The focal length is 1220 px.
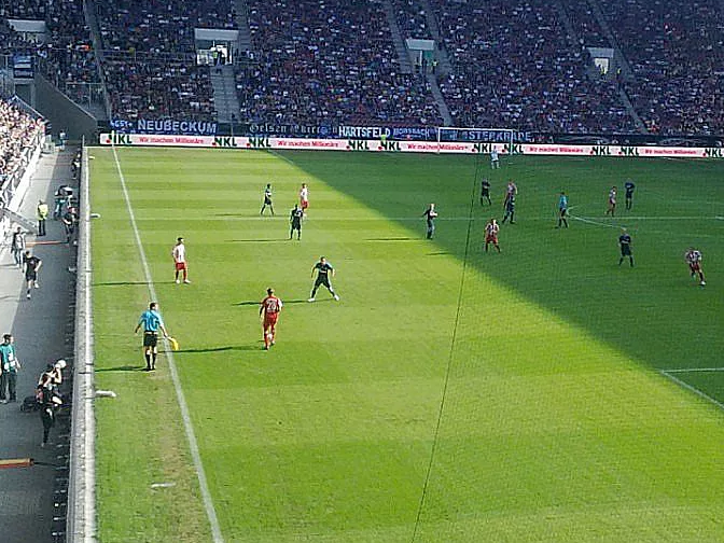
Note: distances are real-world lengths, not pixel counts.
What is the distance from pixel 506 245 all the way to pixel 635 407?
16409mm

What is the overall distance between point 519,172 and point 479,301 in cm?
3055

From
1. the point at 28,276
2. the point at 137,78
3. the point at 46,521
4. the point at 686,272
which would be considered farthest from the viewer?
the point at 137,78

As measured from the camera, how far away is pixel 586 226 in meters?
38.6

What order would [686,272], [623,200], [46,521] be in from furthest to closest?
1. [623,200]
2. [686,272]
3. [46,521]

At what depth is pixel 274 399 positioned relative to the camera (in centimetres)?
1830

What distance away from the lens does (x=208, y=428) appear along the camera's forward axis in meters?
16.9

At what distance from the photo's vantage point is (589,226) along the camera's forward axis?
127 ft

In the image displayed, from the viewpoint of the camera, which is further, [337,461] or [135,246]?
[135,246]

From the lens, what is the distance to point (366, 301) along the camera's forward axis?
84.2 feet

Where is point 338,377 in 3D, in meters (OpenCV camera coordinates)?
(-0.36, 1.69, 19.58)

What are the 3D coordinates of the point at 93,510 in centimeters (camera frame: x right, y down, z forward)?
(-294, 262, 1375)

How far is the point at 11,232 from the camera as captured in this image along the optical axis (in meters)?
32.6

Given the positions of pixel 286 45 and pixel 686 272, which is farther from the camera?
pixel 286 45

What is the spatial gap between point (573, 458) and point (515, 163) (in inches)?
1810

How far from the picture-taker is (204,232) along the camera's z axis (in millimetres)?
35256

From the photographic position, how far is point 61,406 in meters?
17.3

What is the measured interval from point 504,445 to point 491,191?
106ft

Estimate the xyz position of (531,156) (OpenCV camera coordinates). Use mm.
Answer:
(9450, -6396, 67526)

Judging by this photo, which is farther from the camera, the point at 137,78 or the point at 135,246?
the point at 137,78

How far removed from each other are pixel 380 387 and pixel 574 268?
12665 millimetres

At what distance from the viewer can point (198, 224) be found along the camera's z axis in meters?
36.8

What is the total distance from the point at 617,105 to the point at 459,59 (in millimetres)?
10269
